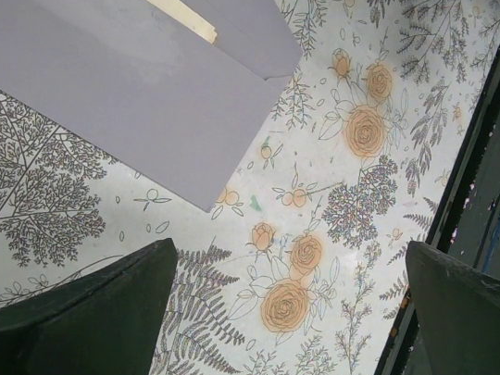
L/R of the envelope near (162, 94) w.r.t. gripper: left
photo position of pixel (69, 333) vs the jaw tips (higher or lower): lower
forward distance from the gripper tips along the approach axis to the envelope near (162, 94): 4.6 inches
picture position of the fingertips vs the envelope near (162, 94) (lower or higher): lower
